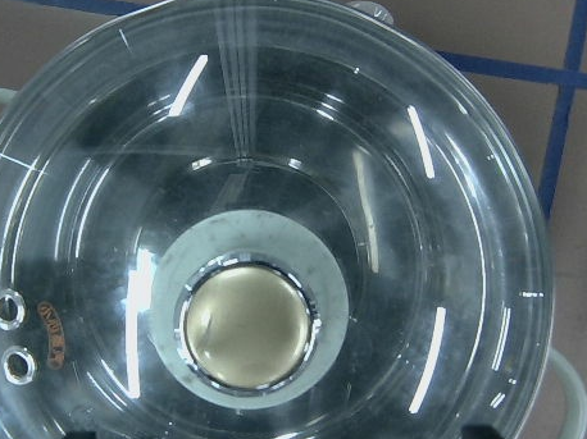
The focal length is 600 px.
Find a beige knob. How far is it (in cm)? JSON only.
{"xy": [248, 327], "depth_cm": 17.8}
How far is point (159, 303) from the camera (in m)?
0.201
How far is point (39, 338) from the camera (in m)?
0.265
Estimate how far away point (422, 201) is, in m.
0.283
